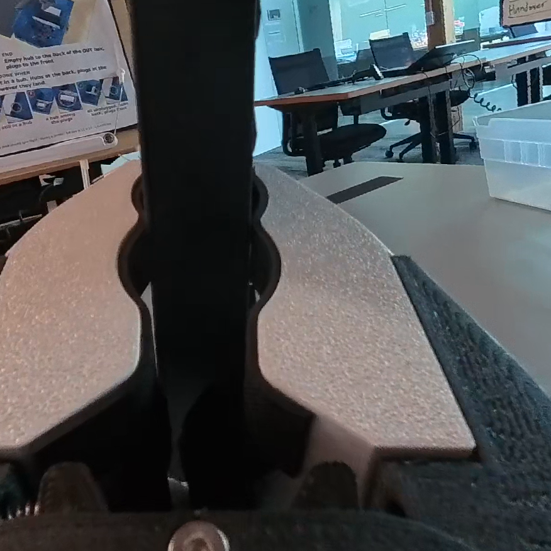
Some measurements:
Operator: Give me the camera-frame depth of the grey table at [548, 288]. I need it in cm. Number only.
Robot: 43.3
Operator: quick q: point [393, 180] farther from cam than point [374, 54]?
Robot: no
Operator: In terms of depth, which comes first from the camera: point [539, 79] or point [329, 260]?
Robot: point [329, 260]
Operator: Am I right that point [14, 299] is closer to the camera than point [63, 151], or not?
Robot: yes
